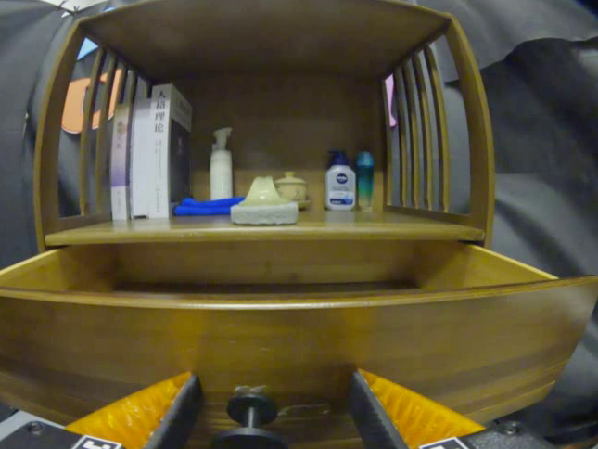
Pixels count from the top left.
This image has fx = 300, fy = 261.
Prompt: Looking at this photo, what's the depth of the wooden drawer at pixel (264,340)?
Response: 130 mm

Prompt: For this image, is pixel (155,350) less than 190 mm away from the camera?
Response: yes

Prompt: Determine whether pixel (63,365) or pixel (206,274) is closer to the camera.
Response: pixel (63,365)

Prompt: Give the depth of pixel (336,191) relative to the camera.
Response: 576 mm

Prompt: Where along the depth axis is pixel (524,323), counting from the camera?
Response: 147 mm

